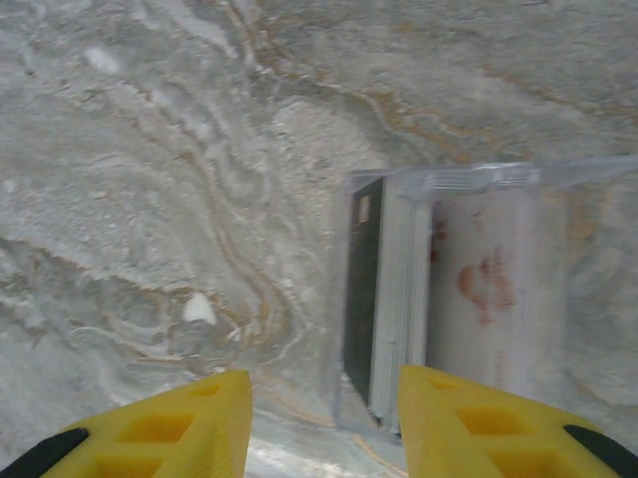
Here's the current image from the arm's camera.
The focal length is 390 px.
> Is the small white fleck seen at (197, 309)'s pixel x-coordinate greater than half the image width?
No.
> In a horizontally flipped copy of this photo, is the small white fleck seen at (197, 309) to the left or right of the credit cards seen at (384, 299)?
Right.
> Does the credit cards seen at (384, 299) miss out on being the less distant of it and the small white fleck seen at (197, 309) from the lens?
No.
